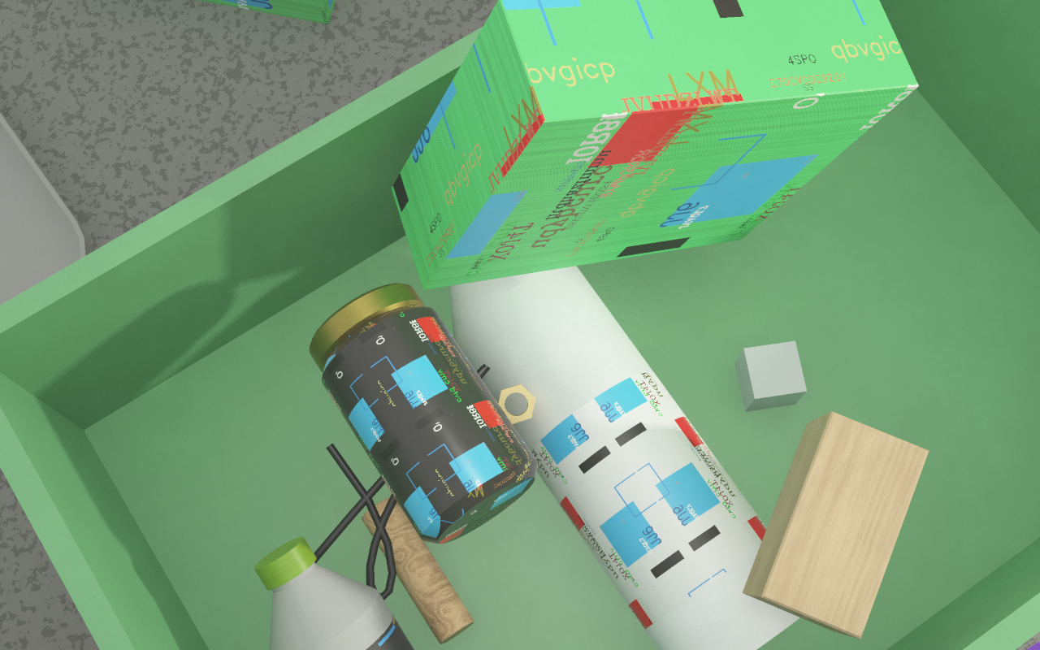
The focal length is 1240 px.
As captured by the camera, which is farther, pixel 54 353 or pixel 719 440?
pixel 719 440

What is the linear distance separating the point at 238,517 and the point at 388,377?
17.8 cm

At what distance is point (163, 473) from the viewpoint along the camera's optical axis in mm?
748

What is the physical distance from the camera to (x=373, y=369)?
2.059 feet

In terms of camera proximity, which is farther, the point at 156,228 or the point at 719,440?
the point at 719,440

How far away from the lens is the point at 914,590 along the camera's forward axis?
730 mm

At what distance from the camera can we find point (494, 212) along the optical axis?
0.60 m

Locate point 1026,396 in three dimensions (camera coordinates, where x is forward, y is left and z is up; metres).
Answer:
(0.766, -0.313, -0.045)

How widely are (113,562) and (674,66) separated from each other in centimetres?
36.5

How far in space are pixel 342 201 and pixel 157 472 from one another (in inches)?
8.05

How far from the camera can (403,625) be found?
0.72m

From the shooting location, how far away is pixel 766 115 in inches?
23.22

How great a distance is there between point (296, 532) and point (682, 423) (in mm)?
239

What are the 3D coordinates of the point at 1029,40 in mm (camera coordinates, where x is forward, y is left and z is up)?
(706, -290, 162)

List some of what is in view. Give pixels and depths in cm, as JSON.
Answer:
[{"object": "box", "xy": [637, 127], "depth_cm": 55.6}, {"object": "bottle", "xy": [621, 459], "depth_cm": 66.4}]

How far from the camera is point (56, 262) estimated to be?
2.592 ft

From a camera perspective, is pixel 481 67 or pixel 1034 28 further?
pixel 1034 28

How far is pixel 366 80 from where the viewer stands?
0.83 m
